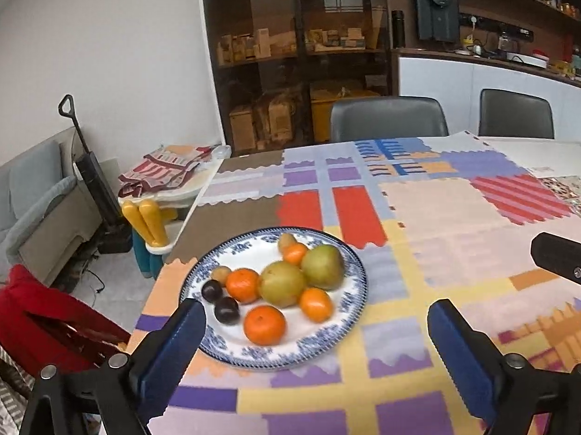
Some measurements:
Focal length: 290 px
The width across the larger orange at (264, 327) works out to 39 millimeters.
